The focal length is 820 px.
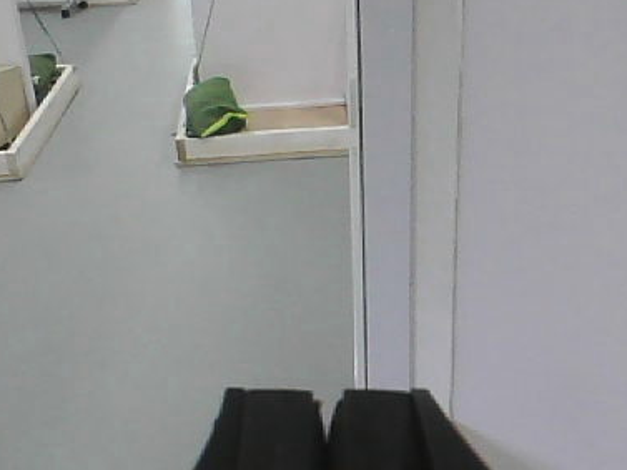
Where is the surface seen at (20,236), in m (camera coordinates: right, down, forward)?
(-0.810, 0.005, 2.308)

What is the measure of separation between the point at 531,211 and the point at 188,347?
130.1 cm

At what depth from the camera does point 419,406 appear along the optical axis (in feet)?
0.339

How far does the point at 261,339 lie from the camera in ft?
5.769

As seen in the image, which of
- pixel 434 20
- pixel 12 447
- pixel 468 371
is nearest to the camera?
pixel 434 20

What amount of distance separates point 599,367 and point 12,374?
1391 mm

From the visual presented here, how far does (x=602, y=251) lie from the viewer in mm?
555

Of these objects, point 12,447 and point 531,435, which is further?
point 12,447

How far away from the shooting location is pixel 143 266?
2106 millimetres

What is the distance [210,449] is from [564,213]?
47.3 cm

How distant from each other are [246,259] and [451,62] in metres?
1.646

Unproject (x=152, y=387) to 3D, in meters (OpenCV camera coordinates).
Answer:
(-0.316, 0.301, 1.627)

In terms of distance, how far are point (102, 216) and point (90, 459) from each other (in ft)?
3.499

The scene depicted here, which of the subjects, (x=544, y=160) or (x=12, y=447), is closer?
(x=544, y=160)

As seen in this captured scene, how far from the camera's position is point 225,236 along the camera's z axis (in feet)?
7.348

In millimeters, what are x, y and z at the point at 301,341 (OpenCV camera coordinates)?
(-24, 226, 1742)

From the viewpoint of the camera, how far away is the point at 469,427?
1.983ft

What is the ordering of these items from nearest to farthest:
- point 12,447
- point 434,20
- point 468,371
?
point 434,20
point 468,371
point 12,447

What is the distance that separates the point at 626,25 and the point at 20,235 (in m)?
2.087

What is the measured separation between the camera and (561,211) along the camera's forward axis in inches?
21.21

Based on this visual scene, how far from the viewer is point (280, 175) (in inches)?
102.39

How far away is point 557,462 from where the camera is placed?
61.8cm

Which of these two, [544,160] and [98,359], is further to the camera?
[98,359]
